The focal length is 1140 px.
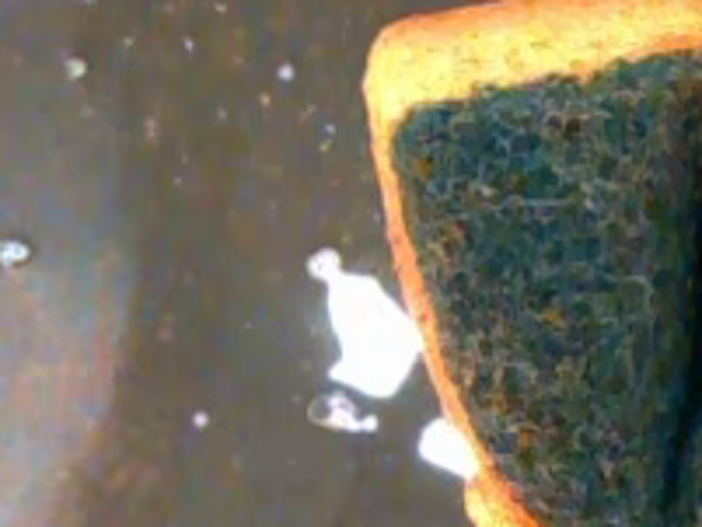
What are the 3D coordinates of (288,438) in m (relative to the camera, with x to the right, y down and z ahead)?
(-0.008, 0.025, 0.178)

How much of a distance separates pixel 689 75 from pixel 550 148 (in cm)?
1.2

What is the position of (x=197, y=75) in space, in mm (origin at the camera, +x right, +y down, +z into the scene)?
(-20, -26, 162)

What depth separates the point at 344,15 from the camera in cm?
15.4

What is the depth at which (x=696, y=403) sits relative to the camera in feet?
0.274

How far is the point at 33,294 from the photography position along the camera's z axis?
7.00 inches

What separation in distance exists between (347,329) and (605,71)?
91 mm

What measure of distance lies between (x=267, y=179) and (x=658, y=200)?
0.089m

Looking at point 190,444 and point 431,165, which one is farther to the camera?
point 190,444

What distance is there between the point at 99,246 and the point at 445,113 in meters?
0.095

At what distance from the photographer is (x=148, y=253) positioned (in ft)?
0.565

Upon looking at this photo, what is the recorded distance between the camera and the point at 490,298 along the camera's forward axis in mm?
86

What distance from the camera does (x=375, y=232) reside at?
6.43 inches

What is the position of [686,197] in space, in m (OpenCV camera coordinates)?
(0.025, -0.005, 0.083)

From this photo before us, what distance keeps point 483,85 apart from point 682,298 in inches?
0.88

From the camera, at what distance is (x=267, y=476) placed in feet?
0.592

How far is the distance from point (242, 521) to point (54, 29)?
7.6 centimetres

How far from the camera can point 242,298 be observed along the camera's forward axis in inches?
6.75

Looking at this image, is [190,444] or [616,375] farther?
[190,444]

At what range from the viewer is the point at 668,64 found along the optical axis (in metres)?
0.083
